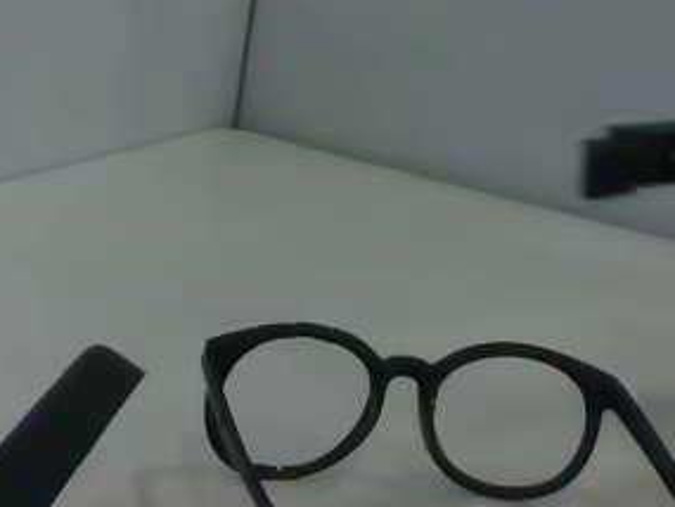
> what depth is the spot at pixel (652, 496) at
Around 21.4 inches.
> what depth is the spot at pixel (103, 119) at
Around 34.0 inches.
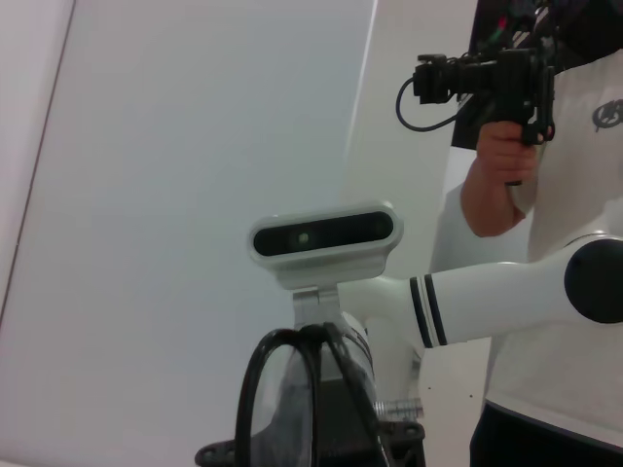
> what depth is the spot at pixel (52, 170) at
Around 30.1 inches.
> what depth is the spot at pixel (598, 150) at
Around 35.2 inches.
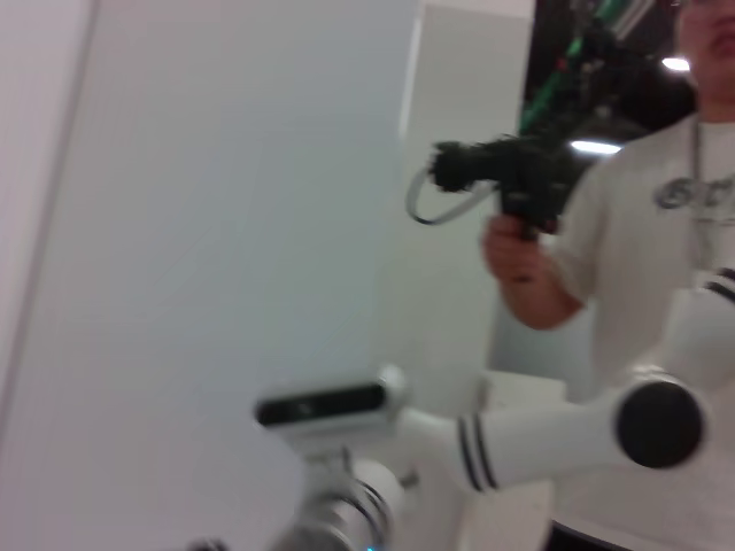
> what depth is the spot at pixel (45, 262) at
Around 31.5 inches.
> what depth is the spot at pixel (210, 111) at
Around 31.8 inches.
